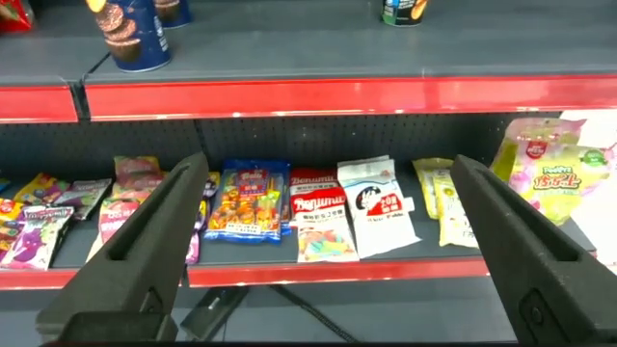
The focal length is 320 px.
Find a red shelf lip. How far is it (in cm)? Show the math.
Location: (164, 100)
Endpoints: (351, 78), (352, 114)
Size in pixels = sqrt((352 - 351)**2 + (114 - 78)**2) = 36 px
Actual size ~ 3.9 cm
Depth = focal length * actual size / size in pixels = 320 * 3.9 / 36 = 34.7 cm
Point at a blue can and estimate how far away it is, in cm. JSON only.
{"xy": [174, 15], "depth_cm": 45.8}
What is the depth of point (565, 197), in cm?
63.6
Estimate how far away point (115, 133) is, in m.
0.758
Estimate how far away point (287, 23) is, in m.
0.478
